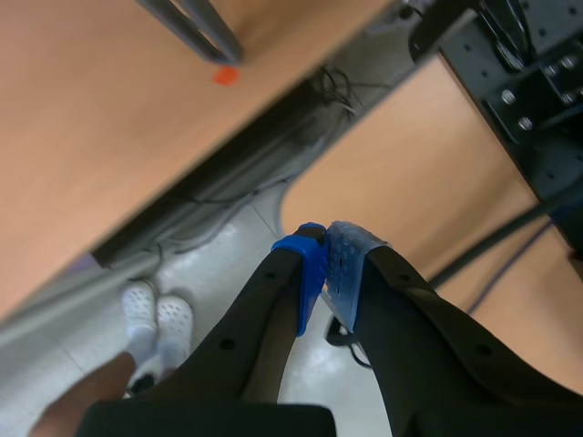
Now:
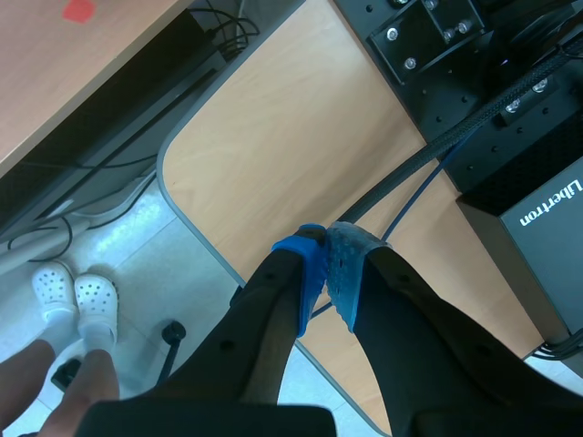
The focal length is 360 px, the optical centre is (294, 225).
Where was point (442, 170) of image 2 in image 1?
[553, 226]
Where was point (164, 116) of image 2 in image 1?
[265, 158]
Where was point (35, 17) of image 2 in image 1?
[190, 82]
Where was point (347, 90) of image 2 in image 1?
[458, 146]
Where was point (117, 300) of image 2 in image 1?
[192, 323]
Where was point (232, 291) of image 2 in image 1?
hidden
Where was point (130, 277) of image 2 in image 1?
[207, 302]
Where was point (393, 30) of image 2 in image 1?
[509, 93]
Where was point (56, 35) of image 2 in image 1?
[203, 95]
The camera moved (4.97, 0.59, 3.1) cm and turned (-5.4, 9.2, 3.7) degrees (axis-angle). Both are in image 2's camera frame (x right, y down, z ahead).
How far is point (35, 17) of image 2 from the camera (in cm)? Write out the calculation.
Match in image 1: (190, 82)
Lens distortion: small
Without the rotation = (190, 82) rotated by (5.4, -9.2, -3.7) degrees = (106, 40)
Disparity in x = 106 - 35 = 71 px
Pixels from centre = 106 - 294 = -188 px
Depth = (focal length * move right - pixels from centre * move ahead) / disparity = (360 * 4.97 - (-188) * 3.1) / 71 = (1789.2 - (-582.8)) / 71 = 2372 / 71 = 33.4 cm
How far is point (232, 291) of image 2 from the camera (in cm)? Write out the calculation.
Match in image 1: hidden, so can't triangulate
Depth ~ 118.3 cm
